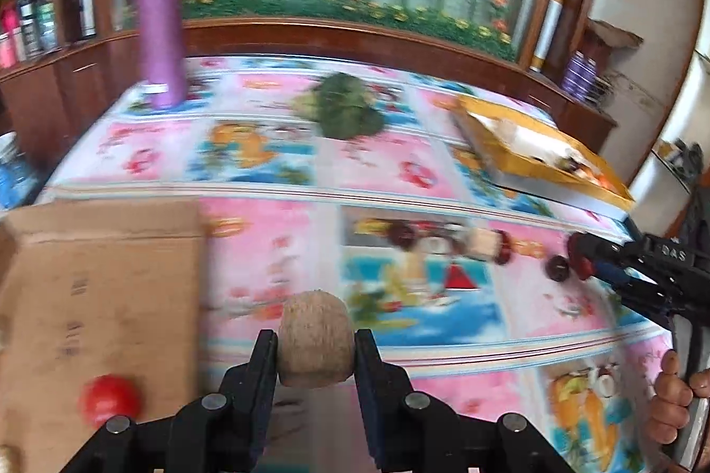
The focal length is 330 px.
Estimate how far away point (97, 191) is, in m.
0.267
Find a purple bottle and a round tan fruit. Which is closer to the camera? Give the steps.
Purple bottle: at (160, 31), depth ~ 30.3 cm
Round tan fruit: at (315, 339), depth ~ 10.6 cm
Depths: 10.6 < 30.3
Answer: round tan fruit
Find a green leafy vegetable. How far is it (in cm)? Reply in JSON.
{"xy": [343, 107], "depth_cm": 34.4}
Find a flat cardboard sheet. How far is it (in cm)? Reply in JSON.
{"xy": [105, 300], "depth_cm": 19.1}
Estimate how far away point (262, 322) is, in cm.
20.1
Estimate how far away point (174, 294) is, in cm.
20.4
